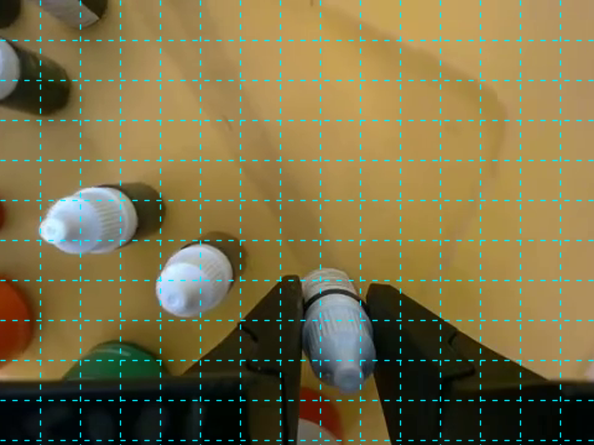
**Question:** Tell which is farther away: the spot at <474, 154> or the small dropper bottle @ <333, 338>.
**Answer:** the spot at <474, 154>

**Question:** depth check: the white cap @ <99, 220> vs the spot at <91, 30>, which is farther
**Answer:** the spot at <91, 30>

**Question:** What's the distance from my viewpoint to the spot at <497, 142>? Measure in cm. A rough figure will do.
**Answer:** 13 centimeters

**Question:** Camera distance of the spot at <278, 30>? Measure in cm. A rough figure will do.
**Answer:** 13 centimeters

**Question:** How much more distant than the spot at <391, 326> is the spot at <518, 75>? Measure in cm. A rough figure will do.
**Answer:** 5 centimeters

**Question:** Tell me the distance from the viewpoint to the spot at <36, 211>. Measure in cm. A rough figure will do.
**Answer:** 14 centimeters

